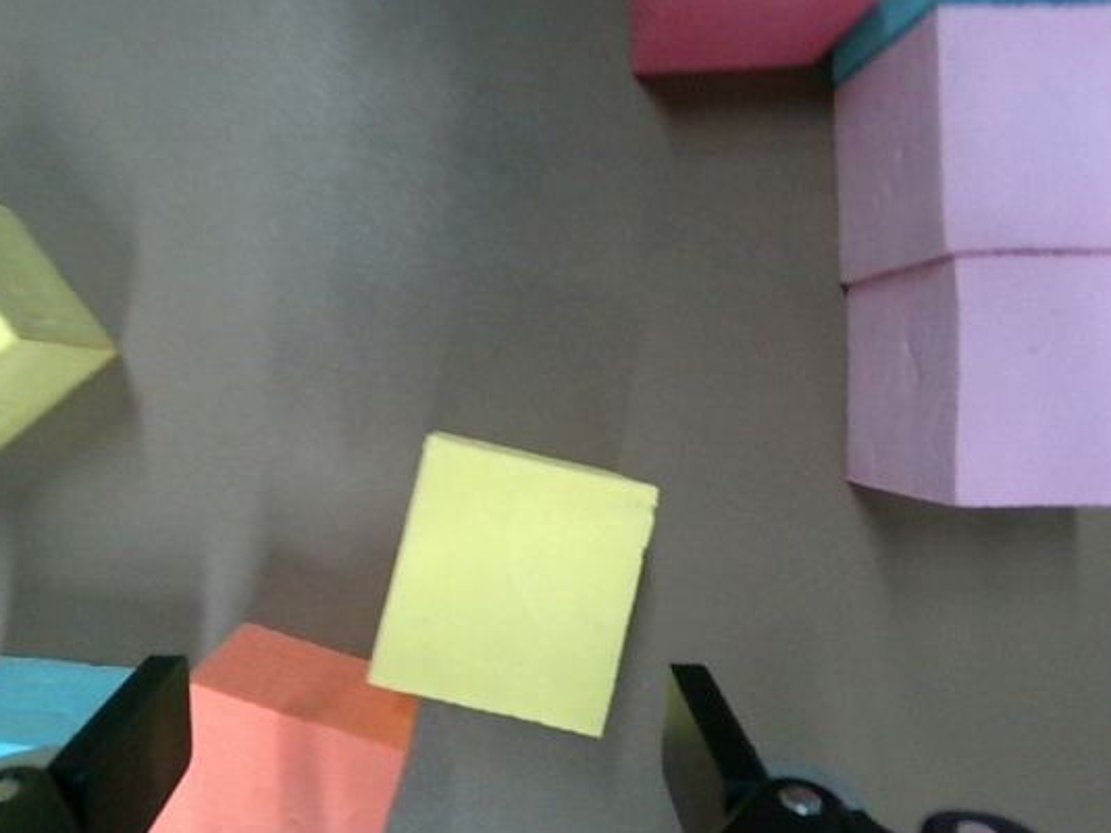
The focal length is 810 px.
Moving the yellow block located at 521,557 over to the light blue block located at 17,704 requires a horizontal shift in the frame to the left.
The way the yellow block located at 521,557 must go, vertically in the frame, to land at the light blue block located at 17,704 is down.
